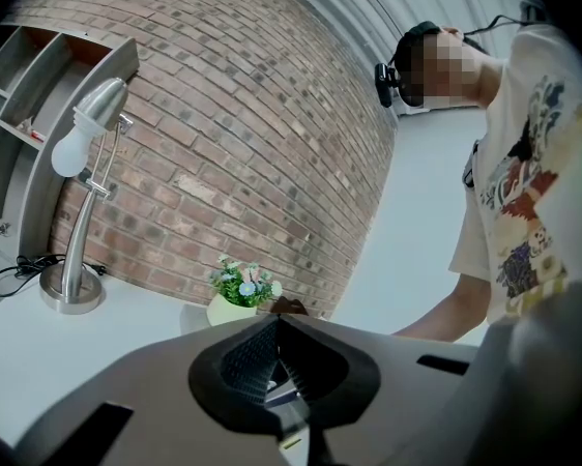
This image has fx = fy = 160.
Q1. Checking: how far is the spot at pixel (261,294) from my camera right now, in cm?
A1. 38.5cm

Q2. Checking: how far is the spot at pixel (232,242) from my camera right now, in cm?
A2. 49.9cm

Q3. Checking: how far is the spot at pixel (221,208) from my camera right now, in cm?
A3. 45.8cm

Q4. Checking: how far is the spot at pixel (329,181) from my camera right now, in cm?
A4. 72.7cm

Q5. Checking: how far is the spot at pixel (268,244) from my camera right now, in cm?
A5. 58.7cm

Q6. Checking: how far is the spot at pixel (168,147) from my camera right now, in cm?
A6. 33.2cm

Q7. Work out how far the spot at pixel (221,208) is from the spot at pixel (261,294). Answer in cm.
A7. 28.7cm

